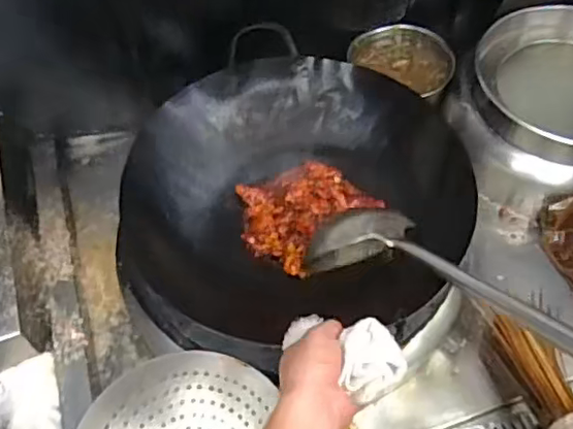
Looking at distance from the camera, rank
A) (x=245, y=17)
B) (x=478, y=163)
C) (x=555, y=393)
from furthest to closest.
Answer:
1. (x=478, y=163)
2. (x=245, y=17)
3. (x=555, y=393)

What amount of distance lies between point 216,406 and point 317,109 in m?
0.42

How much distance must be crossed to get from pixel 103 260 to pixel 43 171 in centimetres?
18.2

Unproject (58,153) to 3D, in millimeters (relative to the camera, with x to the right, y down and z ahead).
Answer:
(-352, -95, 983)

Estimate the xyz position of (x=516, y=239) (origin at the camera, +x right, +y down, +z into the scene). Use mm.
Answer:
(350, 38, 936)

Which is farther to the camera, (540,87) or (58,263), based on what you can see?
(540,87)

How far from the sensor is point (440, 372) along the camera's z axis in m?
0.82

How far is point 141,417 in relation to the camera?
0.72 m

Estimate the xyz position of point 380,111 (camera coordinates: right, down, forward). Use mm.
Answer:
(128, -140, 844)

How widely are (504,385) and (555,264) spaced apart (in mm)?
204

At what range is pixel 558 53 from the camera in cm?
99.0

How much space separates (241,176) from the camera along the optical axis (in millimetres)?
837

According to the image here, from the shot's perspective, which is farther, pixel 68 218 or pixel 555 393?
pixel 68 218

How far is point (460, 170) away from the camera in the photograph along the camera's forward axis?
764 millimetres

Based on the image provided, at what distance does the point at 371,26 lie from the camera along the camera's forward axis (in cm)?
98.6

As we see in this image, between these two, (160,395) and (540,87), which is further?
(540,87)

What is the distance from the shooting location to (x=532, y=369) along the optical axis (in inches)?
28.17

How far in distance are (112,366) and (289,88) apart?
0.44 m

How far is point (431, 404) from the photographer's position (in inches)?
32.17

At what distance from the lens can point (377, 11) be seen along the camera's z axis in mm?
971

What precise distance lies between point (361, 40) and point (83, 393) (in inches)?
25.53

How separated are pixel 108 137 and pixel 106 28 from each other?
11.48 inches

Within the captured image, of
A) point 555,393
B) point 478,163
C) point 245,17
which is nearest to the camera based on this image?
point 555,393
